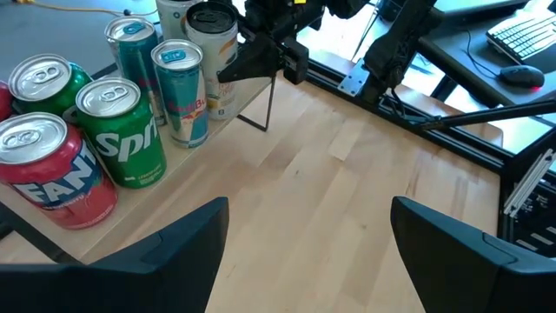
1. Estimate from the photo: is the green canned beverage seen at x=130, y=31 more than 6 inches from the gripper's fingertips in a straight line?
A: Yes
B: No
A
2. If the gripper moves right, does it get farther from the slim blue can seen at x=176, y=55?
A: Yes
B: No
A
3. Horizontally, relative to the slim blue can seen at x=176, y=55, is the red Fanta can seen at x=50, y=169 left or right in the picture?
A: left
B: right
A
4. Does the green can seen at x=116, y=121 show up to the left of the hand in the frame?
A: No
B: Yes
B
5. Up or down in the image: which way must the green canned beverage seen at x=130, y=31 move to reach the green can seen at x=116, y=121?
A: up
B: down
B
